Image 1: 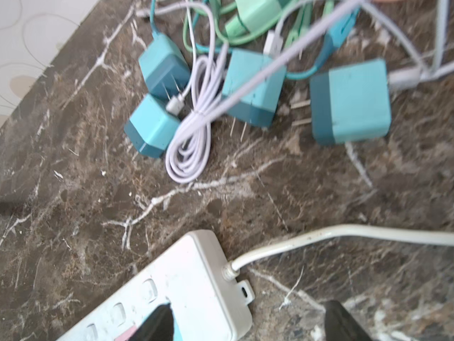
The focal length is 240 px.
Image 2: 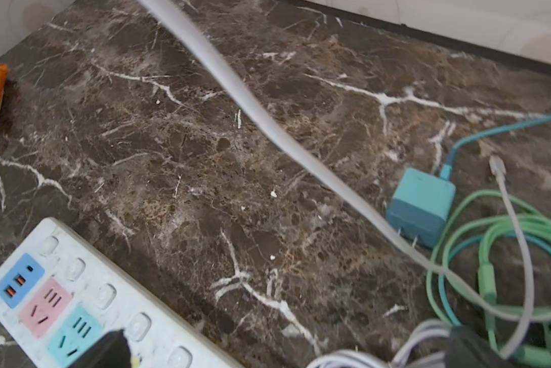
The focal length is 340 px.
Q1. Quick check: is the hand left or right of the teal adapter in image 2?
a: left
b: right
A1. a: left

